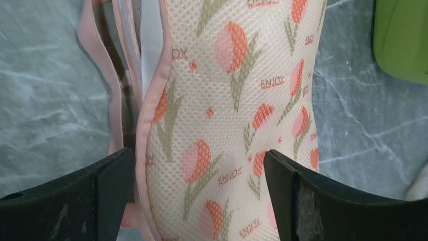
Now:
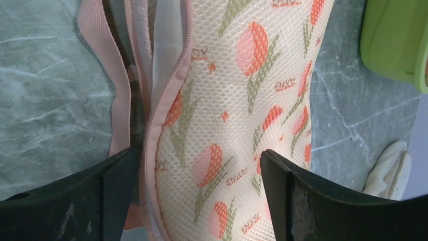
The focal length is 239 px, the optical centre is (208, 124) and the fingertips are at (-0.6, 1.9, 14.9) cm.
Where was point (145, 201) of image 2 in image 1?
[137, 196]
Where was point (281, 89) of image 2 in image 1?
[268, 86]
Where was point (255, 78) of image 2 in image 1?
[238, 75]
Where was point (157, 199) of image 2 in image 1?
[147, 193]
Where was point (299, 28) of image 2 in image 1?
[280, 26]
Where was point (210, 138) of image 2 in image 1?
[196, 134]
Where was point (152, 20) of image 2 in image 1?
[139, 27]
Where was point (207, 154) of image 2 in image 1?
[194, 149]
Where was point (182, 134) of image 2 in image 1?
[169, 130]
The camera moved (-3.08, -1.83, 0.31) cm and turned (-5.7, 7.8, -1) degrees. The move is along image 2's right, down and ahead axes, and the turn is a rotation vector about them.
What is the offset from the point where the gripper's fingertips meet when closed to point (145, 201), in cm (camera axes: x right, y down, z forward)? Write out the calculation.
Match in image 1: (137, 196)
Lens distortion: small
Corrected for the turn = (137, 196) rotated by (5.7, -7.8, 1) degrees = (101, 172)
Shift in x = 101 − 145 = -44 px
Pixels from centre = 101 − 208 = -107 px
Depth = (focal length × move right − pixels from centre × move ahead) ÷ shift = (239 × (-3.08) − (-107) × 0.31) ÷ (-44) = (-736.12 − (-33.17)) ÷ (-44) = -702.95 ÷ (-44) = 16.0 cm
Right of the camera = (x − centre x) × depth ÷ focal length = (145 − 208) × 16.0 ÷ 239 = -4.2 cm
Down from the camera = (y − centre y) × depth ÷ focal length = (201 − 124) × 16.0 ÷ 239 = 5.2 cm
From the fingertips = (right, down, depth) − fingertips = (-4.2, 5.2, 16.0) − (-0.6, 1.9, 14.9) = (-3.6, 3.3, 1.1) cm
If I closed now, would that point be between the fingertips? no
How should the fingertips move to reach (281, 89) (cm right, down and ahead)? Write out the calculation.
Match in image 1: (268, 86)
Lens distortion: small
Corrected for the turn = (268, 86) rotated by (5.7, -7.8, 1) degrees = (236, 63)
Shift in x = 236 − 281 = -45 px
Pixels from centre = 236 − 208 = 28 px
Depth = (focal length × move right − pixels from centre × move ahead) ÷ shift = (239 × (-3.08) − 28 × 0.31) ÷ (-45) = (-736.12 − 8.68) ÷ (-45) = -744.8 ÷ (-45) = 16.6 cm
Right of the camera = (x − centre x) × depth ÷ focal length = (281 − 208) × 16.6 ÷ 239 = 5.1 cm
Down from the camera = (y − centre y) × depth ÷ focal length = (89 − 124) × 16.6 ÷ 239 = -2.4 cm
From the fingertips = (right, down, depth) − fingertips = (5.1, -2.4, 16.6) − (-0.6, 1.9, 14.9) = (5.7, -4.3, 1.7) cm
If I closed now, would that point be between the fingertips? no
